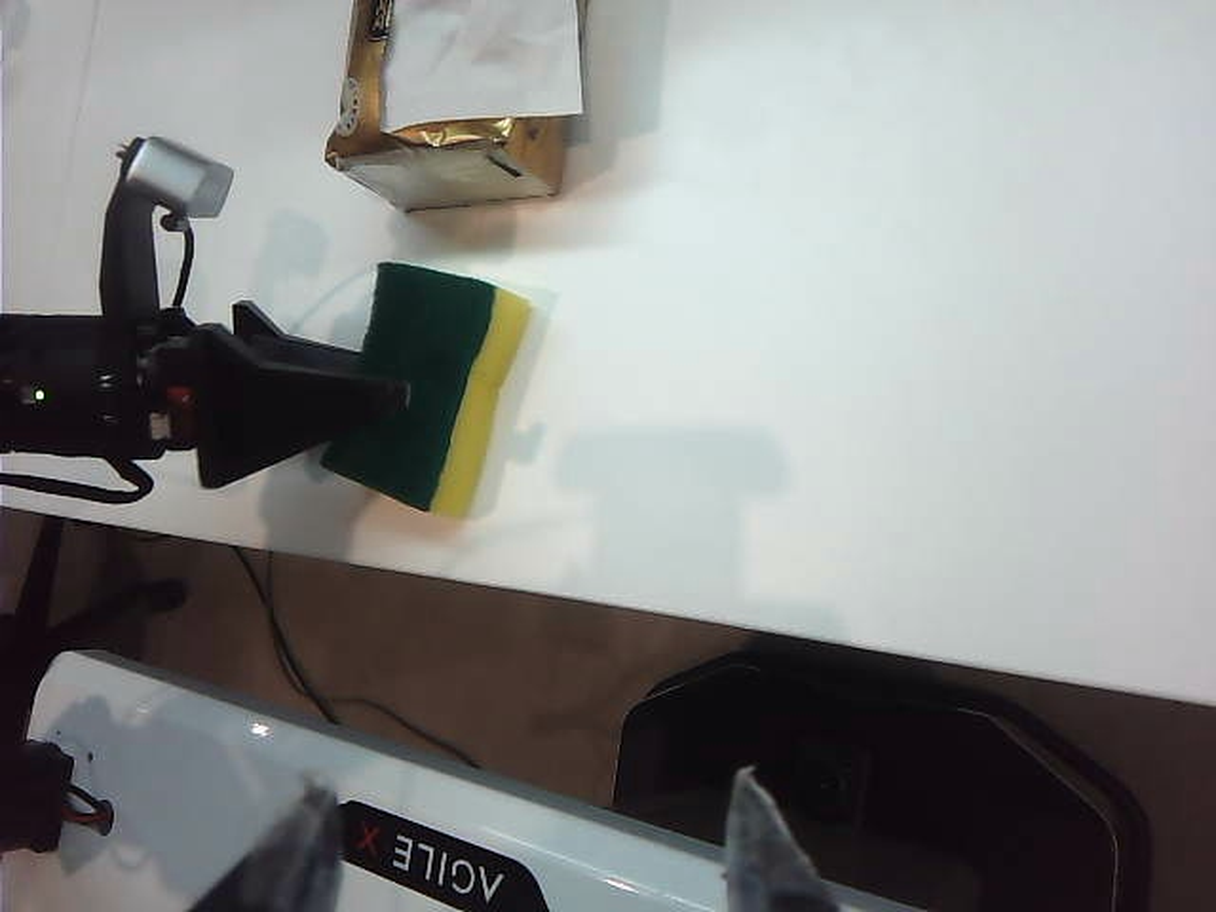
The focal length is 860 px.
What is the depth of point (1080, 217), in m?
0.277
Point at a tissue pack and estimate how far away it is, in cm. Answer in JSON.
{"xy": [456, 97], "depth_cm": 35.2}
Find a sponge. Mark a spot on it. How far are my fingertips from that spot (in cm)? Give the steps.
Where the fingertips would meet: pixel (538, 789), depth ≈ 9.6 cm
Sponge: pixel (437, 390), depth ≈ 37.4 cm
Ahead = object depth - fingertip depth = 37.4 - 9.6 = 27.8 cm
Right of the fingertips ≈ -6.9 cm
Down from the fingertips ≈ -6.4 cm
Total distance = √(ahead² + right² + down²) = √(27.8² + (-6.9)² + (-6.4)²) = 29.3 cm
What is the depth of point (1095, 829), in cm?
80.9
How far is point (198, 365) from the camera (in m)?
0.329
